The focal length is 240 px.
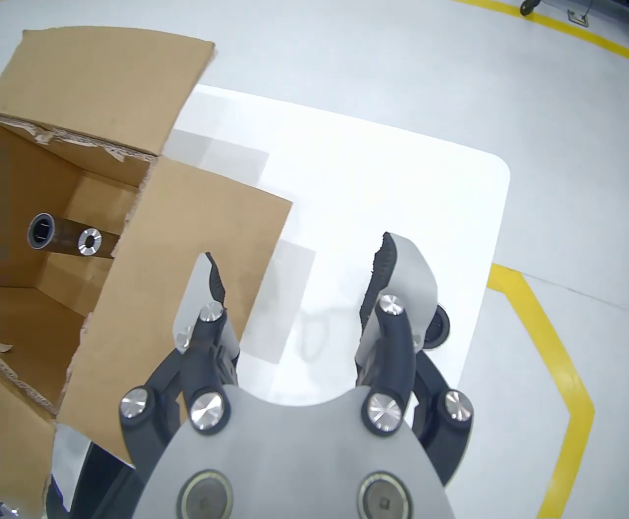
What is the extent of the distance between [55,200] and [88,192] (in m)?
0.050

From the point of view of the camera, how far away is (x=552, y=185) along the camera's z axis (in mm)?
874

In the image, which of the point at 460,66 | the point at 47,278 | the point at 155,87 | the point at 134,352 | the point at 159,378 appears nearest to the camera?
the point at 159,378

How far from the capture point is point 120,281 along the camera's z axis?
179mm

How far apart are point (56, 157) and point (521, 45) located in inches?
73.68

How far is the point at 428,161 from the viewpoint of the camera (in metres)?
0.323

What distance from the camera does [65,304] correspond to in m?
0.346

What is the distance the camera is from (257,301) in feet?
1.070

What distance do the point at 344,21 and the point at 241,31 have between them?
560mm

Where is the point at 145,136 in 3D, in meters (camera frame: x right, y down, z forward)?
(-0.136, -0.097, 0.193)

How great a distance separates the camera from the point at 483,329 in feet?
2.627

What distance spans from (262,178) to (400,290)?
1.029ft

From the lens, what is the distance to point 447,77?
40.07 inches

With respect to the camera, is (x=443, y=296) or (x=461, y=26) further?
(x=461, y=26)

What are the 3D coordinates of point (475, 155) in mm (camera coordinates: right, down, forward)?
(242, -134, 313)

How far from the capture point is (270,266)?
332mm

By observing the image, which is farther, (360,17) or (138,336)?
(360,17)

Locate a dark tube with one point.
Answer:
[40,229]

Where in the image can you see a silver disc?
(89, 242)
